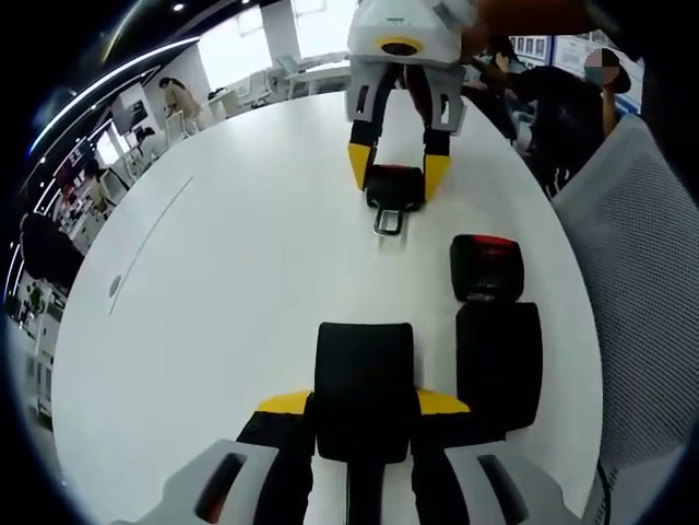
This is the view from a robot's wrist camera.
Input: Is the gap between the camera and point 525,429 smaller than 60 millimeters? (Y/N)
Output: N
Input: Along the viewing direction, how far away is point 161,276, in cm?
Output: Point 161,276 sits about 19.6 centimeters away.
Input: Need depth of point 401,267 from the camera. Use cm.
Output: 17.3 centimeters.
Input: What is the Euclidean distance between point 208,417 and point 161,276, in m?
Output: That's roughly 0.176 meters.
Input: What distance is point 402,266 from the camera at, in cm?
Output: Estimated at 17.3 centimeters.
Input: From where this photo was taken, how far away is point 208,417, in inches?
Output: Roughly 4.8 inches.
